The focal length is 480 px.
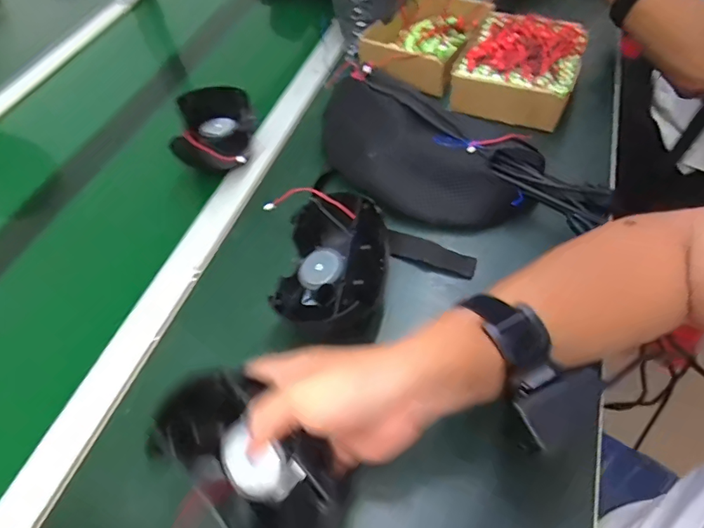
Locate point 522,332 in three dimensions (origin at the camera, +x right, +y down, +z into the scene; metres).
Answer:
(0.109, 0.044, 0.308)

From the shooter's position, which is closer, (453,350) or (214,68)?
(453,350)

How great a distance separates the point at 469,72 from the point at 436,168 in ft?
0.54

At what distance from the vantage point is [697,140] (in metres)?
0.70

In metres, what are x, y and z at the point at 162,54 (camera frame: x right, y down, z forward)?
(-0.376, -0.416, 0.961)

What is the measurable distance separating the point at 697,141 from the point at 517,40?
0.34 meters

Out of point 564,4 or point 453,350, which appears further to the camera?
point 564,4

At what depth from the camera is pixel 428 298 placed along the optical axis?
0.48m

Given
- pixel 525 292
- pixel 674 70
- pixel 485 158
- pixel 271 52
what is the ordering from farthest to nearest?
pixel 271 52 > pixel 674 70 > pixel 485 158 > pixel 525 292

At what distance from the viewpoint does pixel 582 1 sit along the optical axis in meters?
0.74

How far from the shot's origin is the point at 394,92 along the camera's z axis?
1.754 feet

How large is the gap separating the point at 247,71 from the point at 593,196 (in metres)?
0.71

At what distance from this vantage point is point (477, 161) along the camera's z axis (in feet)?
1.64

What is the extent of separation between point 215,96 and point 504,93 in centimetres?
34.8

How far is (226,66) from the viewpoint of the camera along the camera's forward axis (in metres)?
0.98

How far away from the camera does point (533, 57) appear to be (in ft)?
1.86

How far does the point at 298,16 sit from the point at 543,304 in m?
0.71

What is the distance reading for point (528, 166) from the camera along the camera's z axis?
508 millimetres

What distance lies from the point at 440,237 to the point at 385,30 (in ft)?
1.12

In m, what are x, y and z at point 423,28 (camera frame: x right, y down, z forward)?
(0.100, -0.331, 0.681)

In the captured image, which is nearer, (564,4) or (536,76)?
(536,76)

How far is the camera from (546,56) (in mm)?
565

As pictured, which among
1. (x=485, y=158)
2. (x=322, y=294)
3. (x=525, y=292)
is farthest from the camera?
(x=485, y=158)
